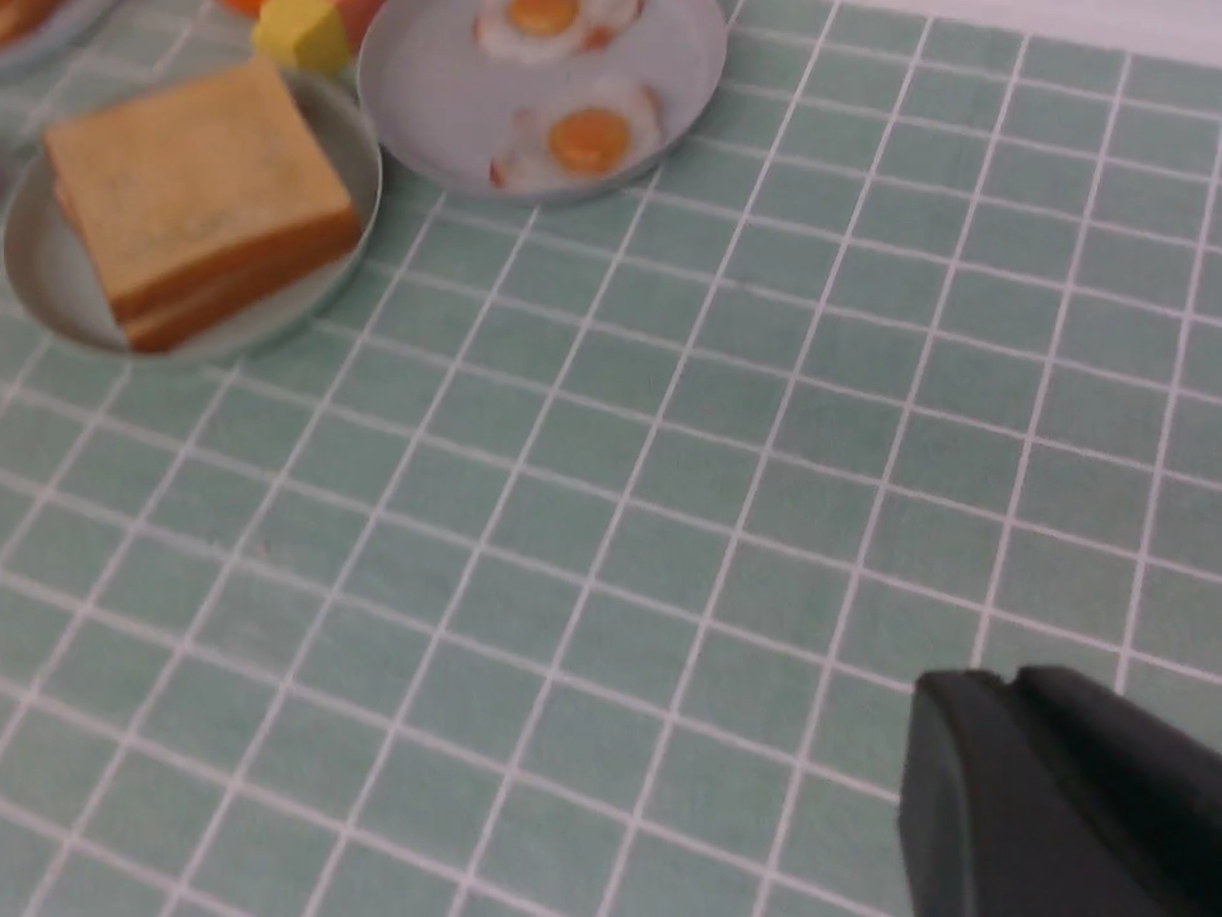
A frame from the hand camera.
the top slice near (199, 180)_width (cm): 11.7
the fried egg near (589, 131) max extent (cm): 9.3
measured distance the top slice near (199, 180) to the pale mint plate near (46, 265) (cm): 10.6
